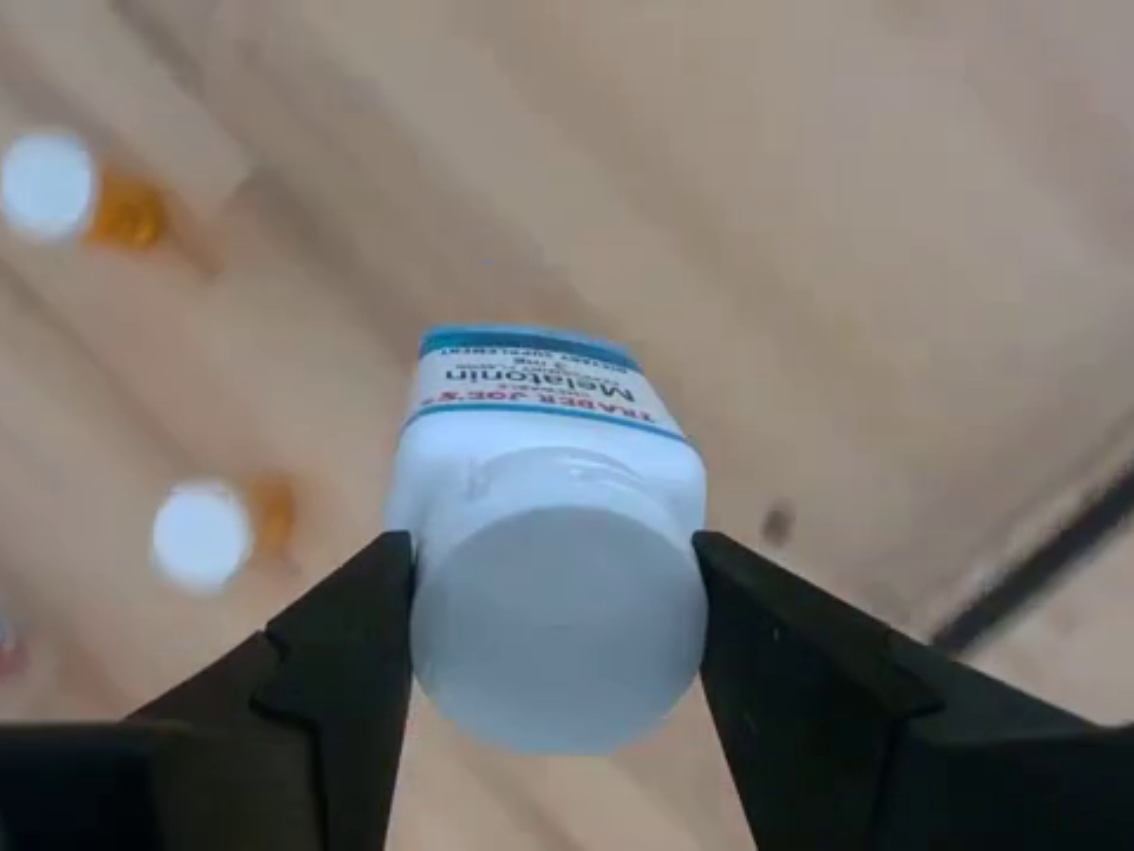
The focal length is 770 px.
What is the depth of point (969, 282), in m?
0.28
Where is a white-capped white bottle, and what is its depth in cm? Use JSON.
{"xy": [549, 469], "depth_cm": 10.0}
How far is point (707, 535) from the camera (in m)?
0.10
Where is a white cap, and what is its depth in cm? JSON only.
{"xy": [50, 173], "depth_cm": 33.8}
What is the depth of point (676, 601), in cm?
9.4
